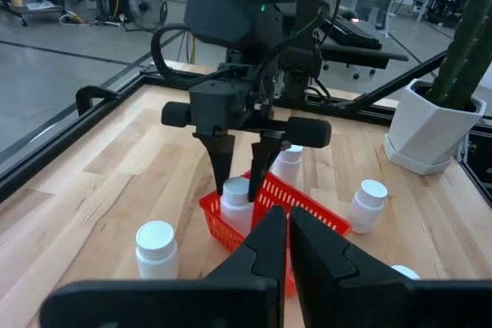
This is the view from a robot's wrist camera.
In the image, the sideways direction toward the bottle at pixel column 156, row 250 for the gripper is left.
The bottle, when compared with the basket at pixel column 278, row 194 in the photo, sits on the left.
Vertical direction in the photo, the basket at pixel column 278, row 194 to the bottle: down.
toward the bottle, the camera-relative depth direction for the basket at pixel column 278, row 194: closer
